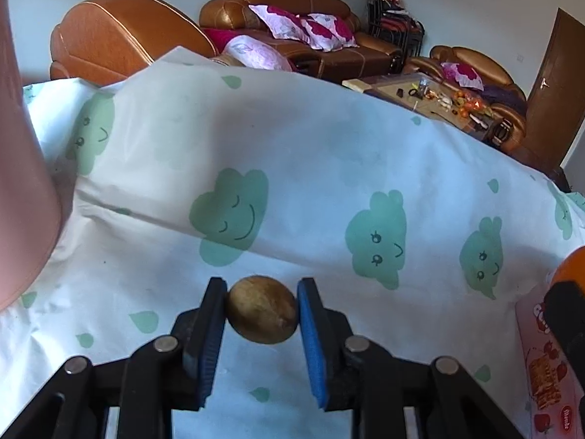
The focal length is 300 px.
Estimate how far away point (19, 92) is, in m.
0.112
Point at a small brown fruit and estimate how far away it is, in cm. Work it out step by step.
Location: (262, 308)
Edges: (262, 275), (262, 344)
Size in the image = 344 - 275 = 69 px
Actual size: about 2.6 cm
Depth = focal length * actual size / size in the image = 300 * 2.6 / 69 = 11.3 cm
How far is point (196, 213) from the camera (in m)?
0.182
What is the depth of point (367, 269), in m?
0.175
